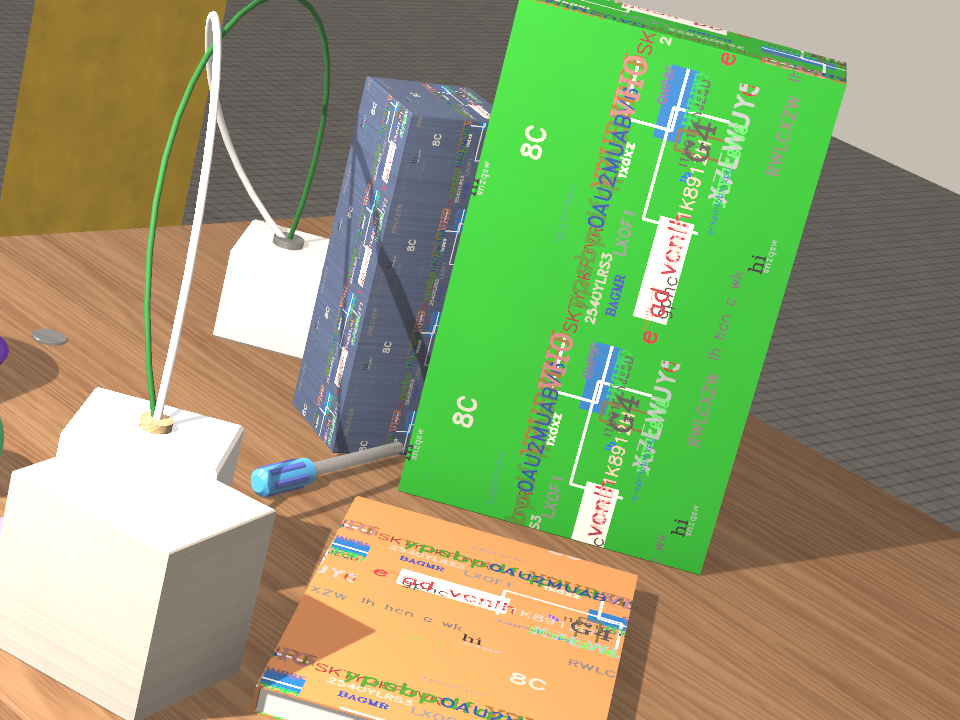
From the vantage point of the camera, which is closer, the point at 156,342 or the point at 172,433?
the point at 172,433

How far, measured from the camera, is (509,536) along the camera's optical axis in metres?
1.43

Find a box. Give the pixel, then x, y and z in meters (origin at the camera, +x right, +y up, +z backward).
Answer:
(620,275), at (0.080, 0.048, -1.392)

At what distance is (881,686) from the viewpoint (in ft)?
4.47

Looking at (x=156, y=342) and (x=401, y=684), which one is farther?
(x=156, y=342)

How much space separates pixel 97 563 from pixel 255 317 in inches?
19.45

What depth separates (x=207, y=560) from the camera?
3.730 feet

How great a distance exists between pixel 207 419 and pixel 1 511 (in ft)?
0.41

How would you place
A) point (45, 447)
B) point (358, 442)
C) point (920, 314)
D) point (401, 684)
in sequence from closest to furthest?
point (401, 684) < point (45, 447) < point (358, 442) < point (920, 314)

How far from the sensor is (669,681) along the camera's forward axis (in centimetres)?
130.8

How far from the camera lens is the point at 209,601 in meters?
1.15

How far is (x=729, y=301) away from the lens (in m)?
1.39

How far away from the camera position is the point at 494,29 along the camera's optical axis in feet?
22.52

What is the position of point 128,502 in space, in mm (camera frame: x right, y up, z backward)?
(-165, -67, -1143)

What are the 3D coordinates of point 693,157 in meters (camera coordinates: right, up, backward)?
(0.120, 0.113, -1.364)

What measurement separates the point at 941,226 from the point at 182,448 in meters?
4.96

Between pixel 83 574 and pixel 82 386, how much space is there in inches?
14.50

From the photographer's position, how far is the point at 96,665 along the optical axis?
1141mm
